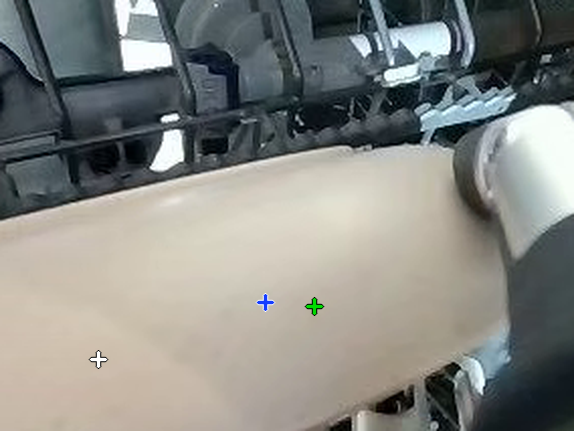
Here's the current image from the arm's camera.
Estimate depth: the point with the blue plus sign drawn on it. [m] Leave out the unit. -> 0.094
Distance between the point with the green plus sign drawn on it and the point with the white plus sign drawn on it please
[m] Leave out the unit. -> 0.032
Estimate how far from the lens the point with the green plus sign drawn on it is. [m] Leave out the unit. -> 0.095
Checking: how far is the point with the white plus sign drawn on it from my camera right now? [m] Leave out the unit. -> 0.089
